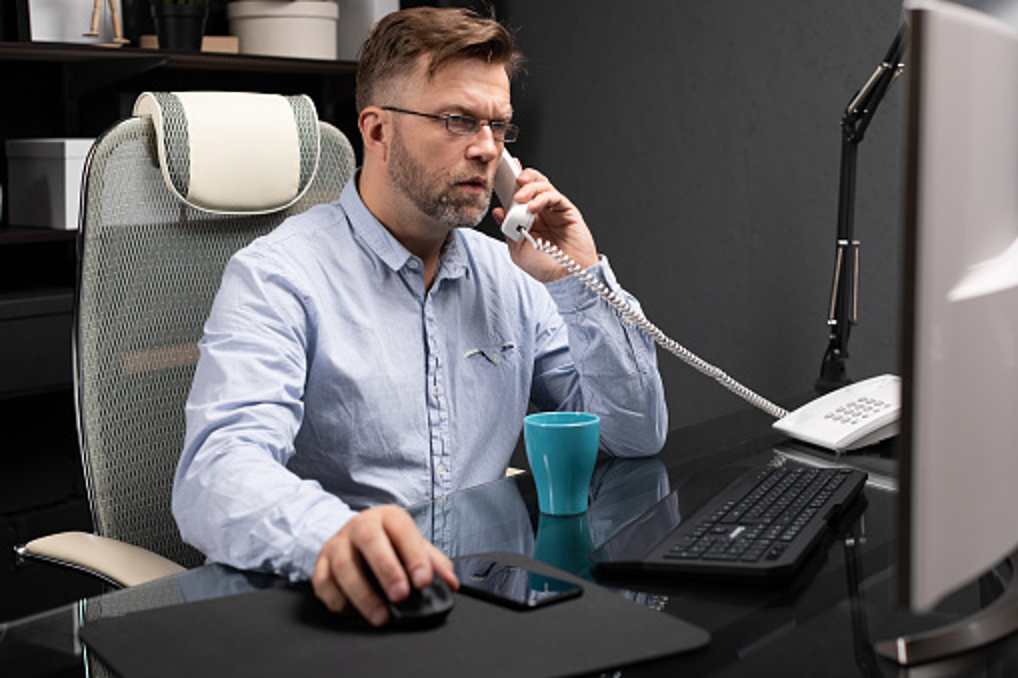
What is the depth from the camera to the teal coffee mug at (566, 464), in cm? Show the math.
Edges: (561, 411), (561, 516)
Real size across the line of sight ≈ 10.9 cm
Size in the image = 516 - 411 = 105 px
Focal length ≈ 1180 px
Depth = focal length × real size / size in the image = 1180 × 10.9 / 105 = 122.5 cm
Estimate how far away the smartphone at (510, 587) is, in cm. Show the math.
Edges: (453, 561), (578, 596)
Real size across the line of sight ≈ 10.6 cm
Size in the image = √((578 - 453)² + (596 - 561)²) = 130 px
Depth = focal length × real size / size in the image = 1180 × 10.6 / 130 = 96.2 cm
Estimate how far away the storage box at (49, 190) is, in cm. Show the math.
Edges: (50, 138), (51, 228)
Real size across the line of sight ≈ 20.2 cm
Size in the image = √((51 - 50)² + (228 - 138)²) = 90 px
Depth = focal length × real size / size in the image = 1180 × 20.2 / 90 = 264.8 cm
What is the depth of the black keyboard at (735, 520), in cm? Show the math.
Edges: (596, 570), (866, 474)
Real size across the line of sight ≈ 26.8 cm
Size in the image = √((866 - 596)² + (570 - 474)²) = 287 px
Depth = focal length × real size / size in the image = 1180 × 26.8 / 287 = 110.2 cm
